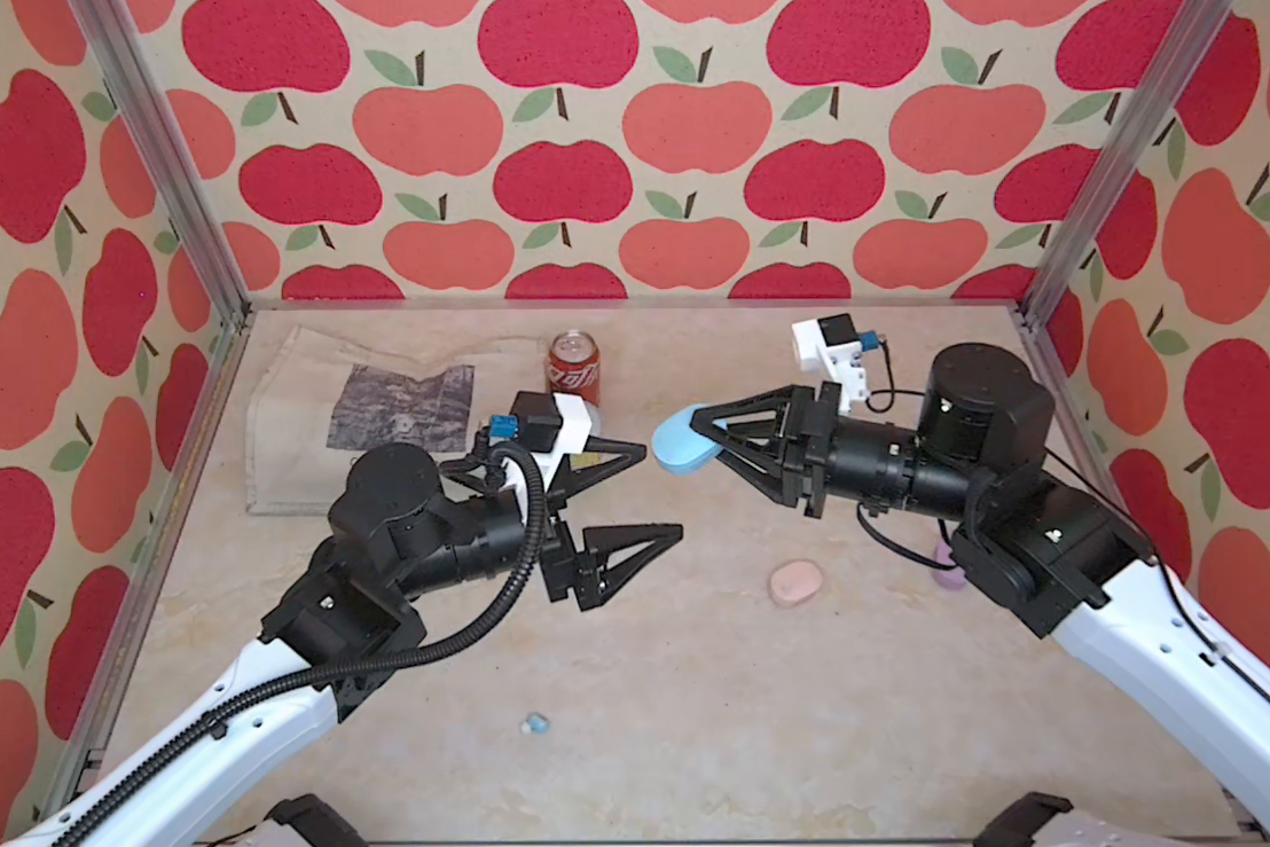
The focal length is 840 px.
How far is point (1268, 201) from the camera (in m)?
0.84
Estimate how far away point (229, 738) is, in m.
0.47
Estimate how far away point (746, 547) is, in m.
0.98
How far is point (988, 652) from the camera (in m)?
0.90
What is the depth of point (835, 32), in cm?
98.4
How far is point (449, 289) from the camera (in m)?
1.28
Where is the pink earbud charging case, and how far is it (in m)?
(791, 583), 0.928 m
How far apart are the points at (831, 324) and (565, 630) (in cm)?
46.6
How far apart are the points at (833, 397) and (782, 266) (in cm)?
70.2
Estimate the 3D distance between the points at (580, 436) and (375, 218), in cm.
74.8
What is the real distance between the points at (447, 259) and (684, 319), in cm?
35.7
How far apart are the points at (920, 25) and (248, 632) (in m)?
1.03
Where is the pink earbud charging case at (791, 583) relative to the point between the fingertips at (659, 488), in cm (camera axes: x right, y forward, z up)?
17.1, 30.3, -14.3
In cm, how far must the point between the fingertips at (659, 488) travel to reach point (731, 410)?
7.9
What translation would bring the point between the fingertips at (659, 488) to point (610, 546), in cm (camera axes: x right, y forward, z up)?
-3.8, -6.8, -2.9
